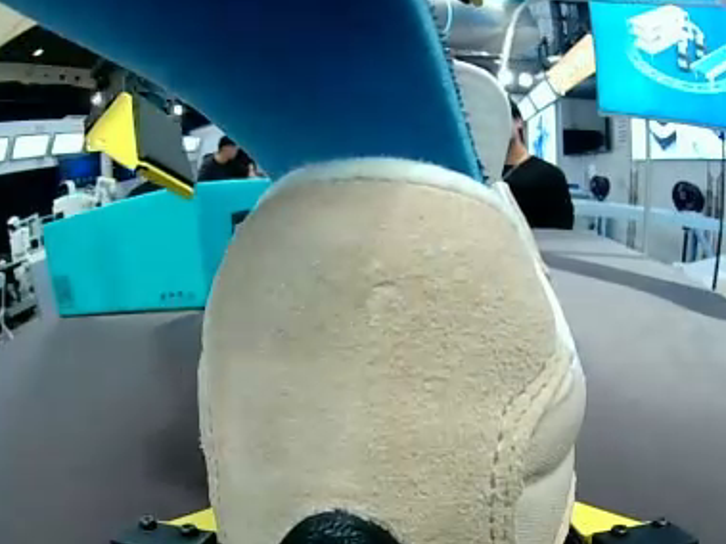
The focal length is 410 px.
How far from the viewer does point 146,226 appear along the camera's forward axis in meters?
0.422

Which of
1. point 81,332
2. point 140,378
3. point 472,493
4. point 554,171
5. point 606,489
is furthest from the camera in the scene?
point 554,171

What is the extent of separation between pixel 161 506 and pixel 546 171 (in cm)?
151.5

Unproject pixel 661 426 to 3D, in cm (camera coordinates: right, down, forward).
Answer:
(15.7, 7.5, 15.9)

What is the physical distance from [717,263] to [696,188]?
6.962 feet

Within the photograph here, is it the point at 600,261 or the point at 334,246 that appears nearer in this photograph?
the point at 334,246

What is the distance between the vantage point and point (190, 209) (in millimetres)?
408

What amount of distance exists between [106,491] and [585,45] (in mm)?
6523

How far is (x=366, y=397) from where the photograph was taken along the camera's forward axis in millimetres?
56

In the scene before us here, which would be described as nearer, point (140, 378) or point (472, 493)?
point (472, 493)

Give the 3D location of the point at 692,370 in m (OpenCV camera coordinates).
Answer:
(0.232, 0.059, 0.210)

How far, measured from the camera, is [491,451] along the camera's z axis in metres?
0.053

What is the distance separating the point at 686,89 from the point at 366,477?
173.2cm

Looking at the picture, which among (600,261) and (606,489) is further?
(600,261)

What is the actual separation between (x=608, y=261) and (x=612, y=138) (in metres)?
5.283

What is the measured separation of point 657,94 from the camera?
1134mm

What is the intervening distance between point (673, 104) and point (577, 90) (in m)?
4.906

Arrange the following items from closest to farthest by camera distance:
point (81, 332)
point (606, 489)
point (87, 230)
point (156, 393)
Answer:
point (606, 489) → point (156, 393) → point (81, 332) → point (87, 230)

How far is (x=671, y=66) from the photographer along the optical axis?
3.503 ft

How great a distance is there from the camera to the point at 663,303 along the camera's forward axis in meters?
0.355

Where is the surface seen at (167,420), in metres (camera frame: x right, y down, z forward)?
(-0.119, 0.082, 0.210)

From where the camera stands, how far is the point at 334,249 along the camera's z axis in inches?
2.50

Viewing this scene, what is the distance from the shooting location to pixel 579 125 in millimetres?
5035
